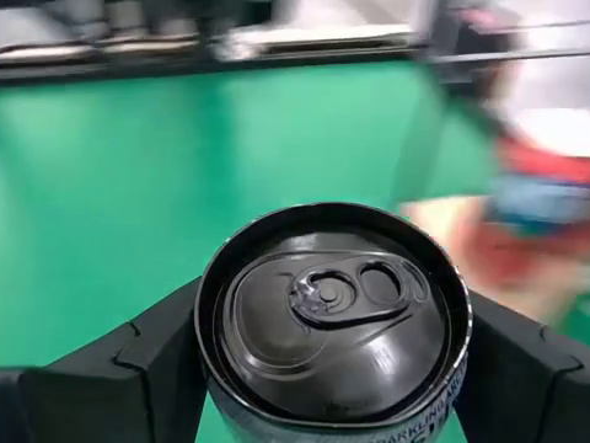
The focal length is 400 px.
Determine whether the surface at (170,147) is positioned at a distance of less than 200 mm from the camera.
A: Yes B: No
B
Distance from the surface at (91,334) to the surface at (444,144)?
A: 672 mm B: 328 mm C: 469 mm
C
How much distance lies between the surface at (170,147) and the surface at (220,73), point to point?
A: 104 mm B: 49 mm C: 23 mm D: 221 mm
D
